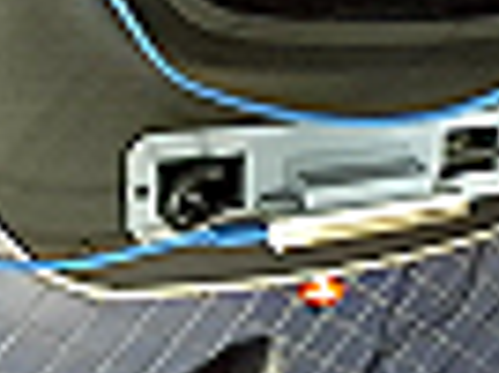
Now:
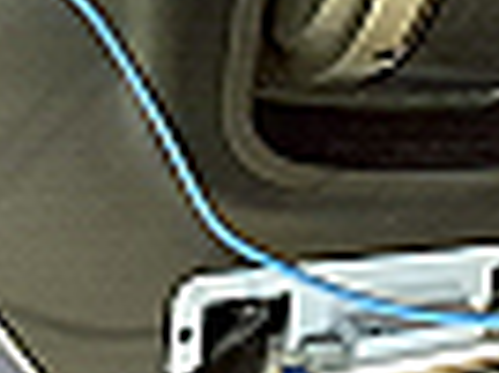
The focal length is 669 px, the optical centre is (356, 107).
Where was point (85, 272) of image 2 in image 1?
[35, 127]
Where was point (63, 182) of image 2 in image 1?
[3, 36]
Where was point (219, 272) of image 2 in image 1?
[171, 130]
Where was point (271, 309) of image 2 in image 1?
[226, 167]
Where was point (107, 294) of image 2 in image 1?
[60, 151]
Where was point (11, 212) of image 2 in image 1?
out of view
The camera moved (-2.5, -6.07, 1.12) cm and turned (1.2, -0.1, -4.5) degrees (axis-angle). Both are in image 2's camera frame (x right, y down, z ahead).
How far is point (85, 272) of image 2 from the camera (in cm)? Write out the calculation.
Match in image 1: (35, 127)
Lens distortion: small
Corrected for the turn = (35, 127) rotated by (-1.2, 0.1, 4.5) degrees = (35, 116)
Parallax in y = 116 − 272 = -156 px
Pixels from centre = 116 − 107 = 9 px
Depth = (focal length × move down − pixels from centre × move ahead) / parallax = (669 × (-6.07) − 9 × 1.12) / (-156) = (-4060.83 − 10.08) / (-156) = -4070.91 / (-156) = 26.1 cm
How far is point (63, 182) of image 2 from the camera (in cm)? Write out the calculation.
Match in image 1: (3, 36)
Lens distortion: small
Corrected for the turn = (3, 36) rotated by (-1.2, 0.1, 4.5) degrees = (11, 23)
Parallax in y = 23 − 182 = -159 px
Pixels from centre = 23 − 107 = -84 px
Depth = (focal length × move down − pixels from centre × move ahead) / parallax = (669 × (-6.07) − (-84) × 1.12) / (-159) = (-4060.83 − (-94.08)) / (-159) = -3966.75 / (-159) = 24.9 cm
